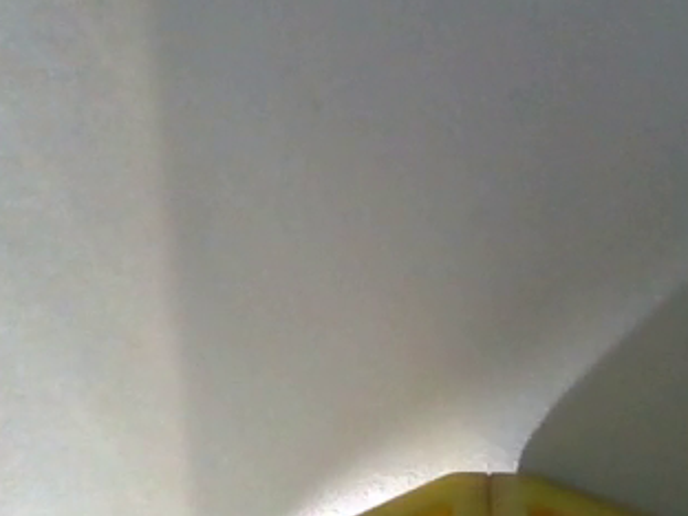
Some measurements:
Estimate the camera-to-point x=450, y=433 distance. Roughly 9.7 cm.
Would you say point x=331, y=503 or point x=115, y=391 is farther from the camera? Point x=115, y=391.
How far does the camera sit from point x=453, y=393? Roughly 9.5 cm.
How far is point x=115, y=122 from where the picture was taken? Roughly 12.4 cm.
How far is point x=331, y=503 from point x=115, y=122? Roughly 6.0 cm.
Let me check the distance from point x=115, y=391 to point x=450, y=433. Roughly 6.8 cm.
